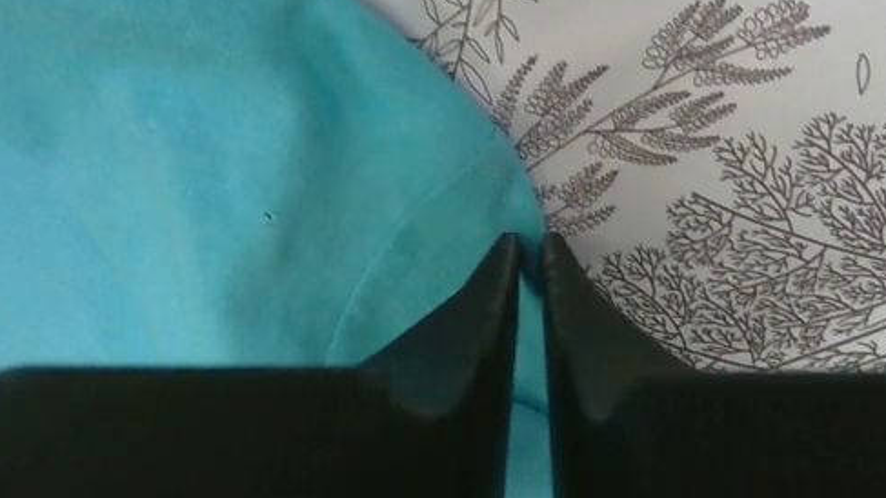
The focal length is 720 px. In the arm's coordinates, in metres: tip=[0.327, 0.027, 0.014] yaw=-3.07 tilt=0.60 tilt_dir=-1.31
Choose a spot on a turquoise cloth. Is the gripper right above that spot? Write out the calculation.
Turquoise cloth: at (213, 169)
Spot straight below the gripper: (531, 244)
Offset right in the image ≈ -0.061 m
Offset up in the image ≈ 0.018 m
Image right, in the arm's axes = (cos(yaw), sin(yaw)) = (cos(-3.07), sin(-3.07)) = (-0.997, -0.072)
Image up, in the arm's axes = (-sin(yaw), cos(yaw)) = (0.072, -0.997)
Move = offset right × image right + offset up × image up = -0.061 × (-0.997, -0.072) + 0.018 × (0.072, -0.997) = (0.062, -0.014) m
Target = tip + move = (0.327, 0.027) + (0.062, -0.014) = (0.389, 0.013) m
Distance to move = √(0.062² + (-0.014)²) = 0.064 m
Lined up (within 0.02 m)? 0.064 ≥ 0.02, so no
